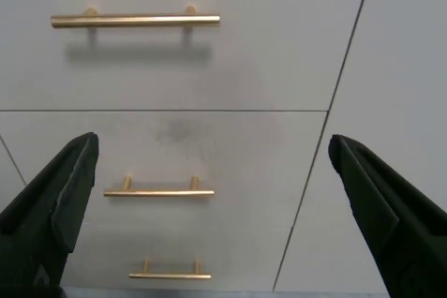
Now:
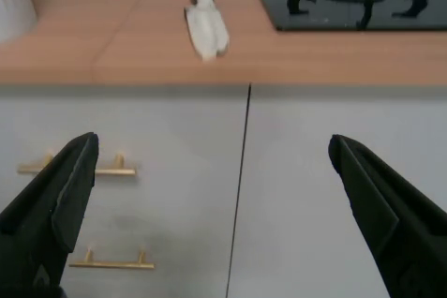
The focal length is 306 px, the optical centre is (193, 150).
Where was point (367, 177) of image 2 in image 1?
on the gripper
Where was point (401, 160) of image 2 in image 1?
out of view
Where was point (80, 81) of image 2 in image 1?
out of view
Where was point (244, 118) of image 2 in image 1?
out of view
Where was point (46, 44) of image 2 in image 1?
out of view
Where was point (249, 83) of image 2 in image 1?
out of view
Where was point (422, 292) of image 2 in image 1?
on the gripper
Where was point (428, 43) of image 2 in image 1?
out of view
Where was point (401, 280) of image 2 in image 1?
on the gripper
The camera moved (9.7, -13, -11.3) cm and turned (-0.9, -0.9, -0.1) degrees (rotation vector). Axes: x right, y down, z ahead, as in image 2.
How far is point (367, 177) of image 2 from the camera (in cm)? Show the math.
In image 1: it moves with the camera, so can't triangulate
Estimated depth: about 10.0 cm
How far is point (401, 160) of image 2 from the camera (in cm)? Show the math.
In image 1: out of view, so can't triangulate
Estimated depth: about 42.3 cm
